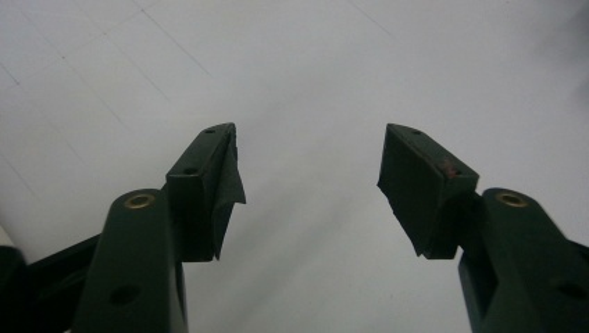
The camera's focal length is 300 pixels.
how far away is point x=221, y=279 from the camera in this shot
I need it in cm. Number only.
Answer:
16
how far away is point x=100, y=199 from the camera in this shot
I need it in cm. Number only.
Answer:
17
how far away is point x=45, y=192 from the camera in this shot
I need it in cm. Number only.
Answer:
17
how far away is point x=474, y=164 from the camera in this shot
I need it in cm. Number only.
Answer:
19
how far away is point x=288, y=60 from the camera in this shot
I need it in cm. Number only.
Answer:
21
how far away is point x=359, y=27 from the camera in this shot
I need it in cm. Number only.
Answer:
22
